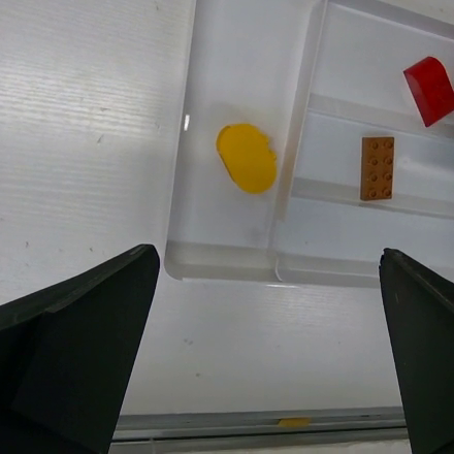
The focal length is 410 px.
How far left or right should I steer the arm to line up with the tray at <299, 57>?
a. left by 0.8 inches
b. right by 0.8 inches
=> b.
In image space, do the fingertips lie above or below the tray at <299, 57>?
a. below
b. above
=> a.
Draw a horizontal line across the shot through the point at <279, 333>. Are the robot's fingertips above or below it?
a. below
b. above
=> b.
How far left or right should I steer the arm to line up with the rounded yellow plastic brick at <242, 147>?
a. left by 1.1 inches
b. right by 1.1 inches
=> a.
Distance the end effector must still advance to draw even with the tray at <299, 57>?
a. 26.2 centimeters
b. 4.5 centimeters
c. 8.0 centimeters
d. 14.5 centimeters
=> a.
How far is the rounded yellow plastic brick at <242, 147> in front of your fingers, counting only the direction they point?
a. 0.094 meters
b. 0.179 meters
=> b.
